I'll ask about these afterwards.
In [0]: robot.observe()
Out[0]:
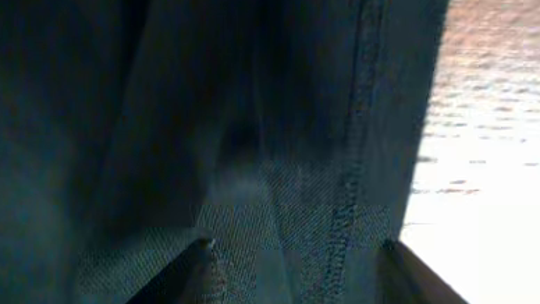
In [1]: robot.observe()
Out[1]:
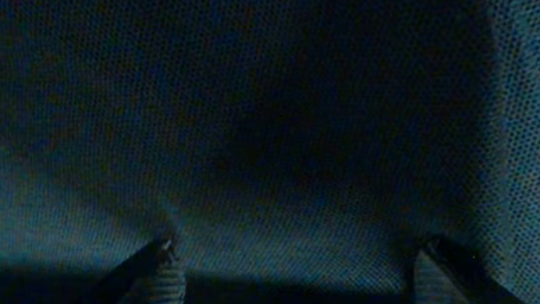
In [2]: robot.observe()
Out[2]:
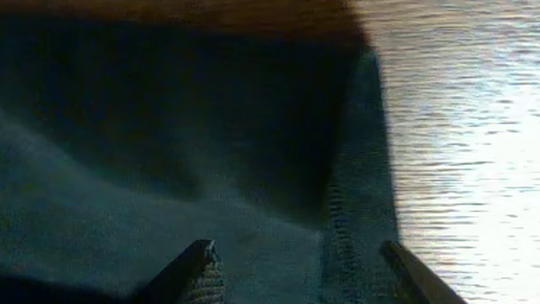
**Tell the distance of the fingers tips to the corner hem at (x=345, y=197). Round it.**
3cm

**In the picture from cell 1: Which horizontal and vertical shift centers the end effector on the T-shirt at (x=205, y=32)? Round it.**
left 2cm, up 5cm

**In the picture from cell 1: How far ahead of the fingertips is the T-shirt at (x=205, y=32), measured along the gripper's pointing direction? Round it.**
1cm

